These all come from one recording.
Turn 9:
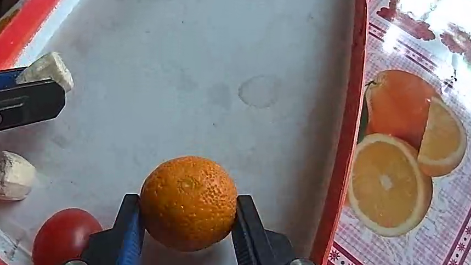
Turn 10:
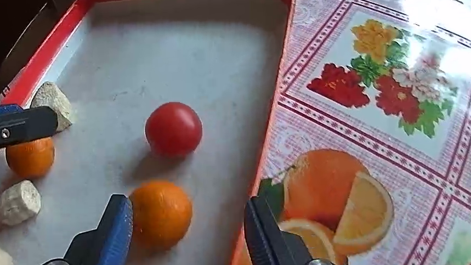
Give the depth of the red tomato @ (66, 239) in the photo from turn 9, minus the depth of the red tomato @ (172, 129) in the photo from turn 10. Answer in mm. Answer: -68
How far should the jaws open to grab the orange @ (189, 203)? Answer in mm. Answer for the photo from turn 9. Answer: 32
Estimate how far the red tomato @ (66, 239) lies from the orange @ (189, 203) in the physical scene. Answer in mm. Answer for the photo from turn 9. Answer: 53
